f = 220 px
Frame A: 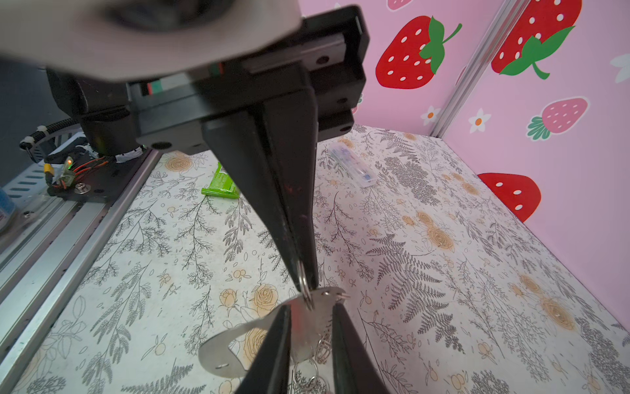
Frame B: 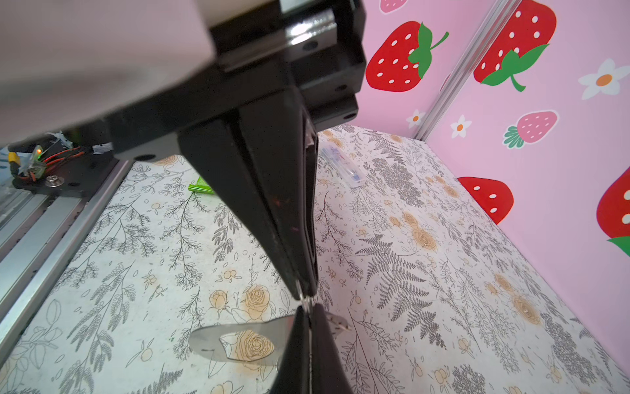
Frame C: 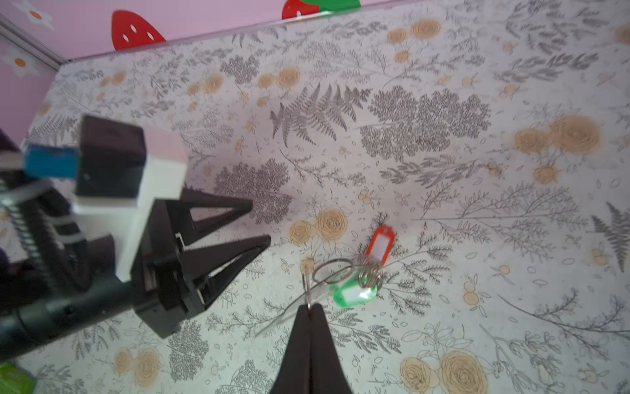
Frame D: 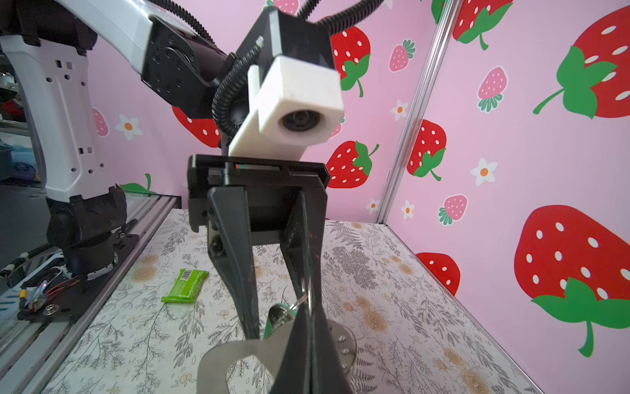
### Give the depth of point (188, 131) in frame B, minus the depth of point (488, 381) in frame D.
-0.295 metres

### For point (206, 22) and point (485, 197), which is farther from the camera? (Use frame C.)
Point (206, 22)

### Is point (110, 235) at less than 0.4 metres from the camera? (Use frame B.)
Yes

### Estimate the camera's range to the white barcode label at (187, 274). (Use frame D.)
About 0.425 metres

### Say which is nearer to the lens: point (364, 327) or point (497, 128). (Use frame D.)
Point (364, 327)

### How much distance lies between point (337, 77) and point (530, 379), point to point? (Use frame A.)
About 0.368 metres

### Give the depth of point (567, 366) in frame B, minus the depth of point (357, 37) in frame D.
-0.355 metres

